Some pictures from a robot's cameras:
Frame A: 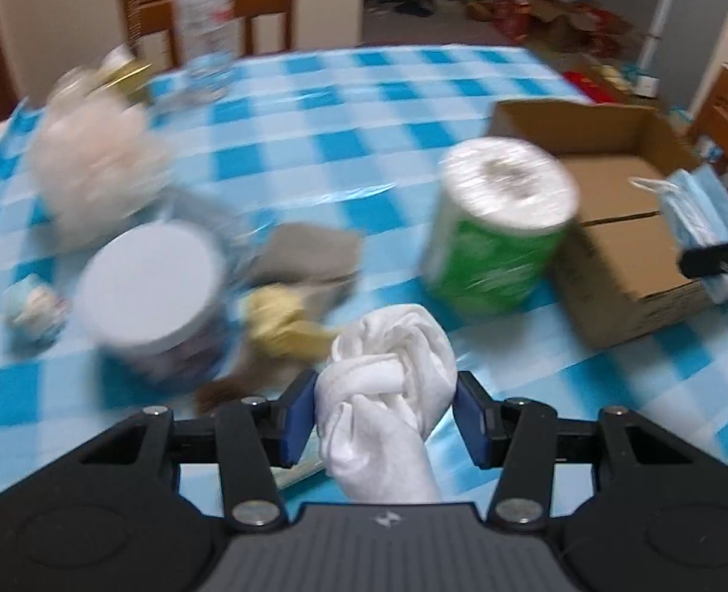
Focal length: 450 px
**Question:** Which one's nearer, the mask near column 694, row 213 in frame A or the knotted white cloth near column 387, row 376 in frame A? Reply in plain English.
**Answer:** The knotted white cloth sits closer.

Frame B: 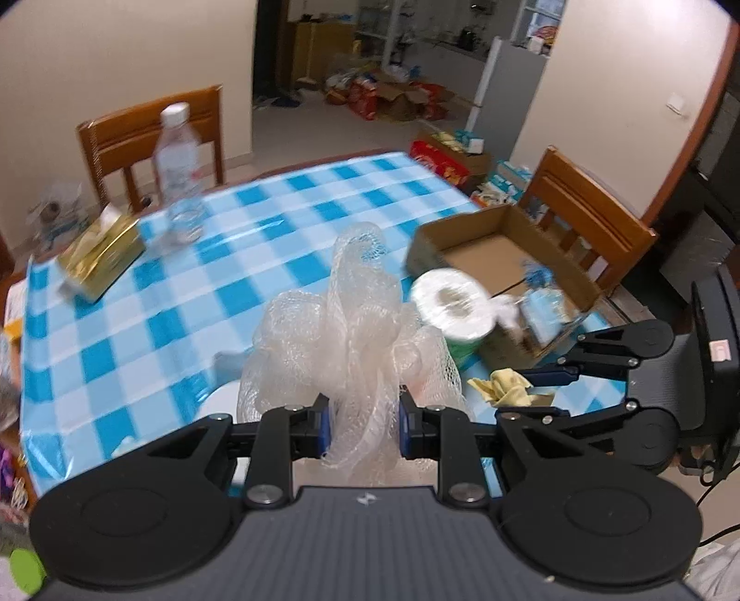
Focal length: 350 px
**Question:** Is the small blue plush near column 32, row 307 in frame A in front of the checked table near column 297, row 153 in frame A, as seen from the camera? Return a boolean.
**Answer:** true

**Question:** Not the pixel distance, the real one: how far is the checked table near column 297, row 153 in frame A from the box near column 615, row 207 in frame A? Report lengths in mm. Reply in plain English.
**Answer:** Close to 345 mm.

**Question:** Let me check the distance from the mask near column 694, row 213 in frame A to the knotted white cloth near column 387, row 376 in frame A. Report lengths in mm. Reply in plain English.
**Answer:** Straight line: 213 mm.

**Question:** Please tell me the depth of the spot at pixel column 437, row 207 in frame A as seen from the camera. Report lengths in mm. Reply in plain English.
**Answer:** 304 mm.

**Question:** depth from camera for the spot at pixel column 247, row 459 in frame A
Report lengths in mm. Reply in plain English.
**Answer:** Estimated at 78 mm.

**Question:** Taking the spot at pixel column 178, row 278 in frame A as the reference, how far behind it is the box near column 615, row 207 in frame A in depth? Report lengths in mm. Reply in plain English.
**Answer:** The box near column 615, row 207 in frame A is farther by 156 mm.

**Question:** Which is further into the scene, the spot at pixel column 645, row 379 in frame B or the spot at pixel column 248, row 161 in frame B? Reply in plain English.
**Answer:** The spot at pixel column 248, row 161 in frame B is further away.

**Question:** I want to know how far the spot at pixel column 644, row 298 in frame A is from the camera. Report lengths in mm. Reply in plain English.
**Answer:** About 268 mm.

